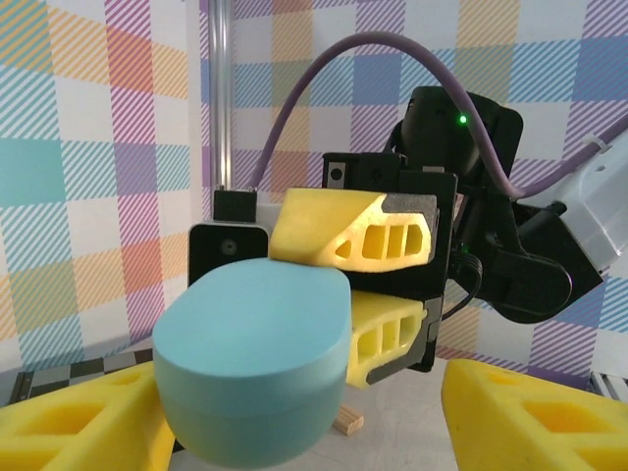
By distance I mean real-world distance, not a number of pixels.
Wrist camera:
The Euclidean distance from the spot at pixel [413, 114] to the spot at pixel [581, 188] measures 11.4 cm.
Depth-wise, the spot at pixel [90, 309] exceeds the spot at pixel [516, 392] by 55.2 cm.
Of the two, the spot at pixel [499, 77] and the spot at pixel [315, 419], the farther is the spot at pixel [499, 77].
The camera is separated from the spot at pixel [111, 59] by 60.5 cm.
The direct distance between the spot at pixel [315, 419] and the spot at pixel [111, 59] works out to 69.4 cm.
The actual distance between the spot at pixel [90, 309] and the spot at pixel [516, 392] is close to 68.3 cm.
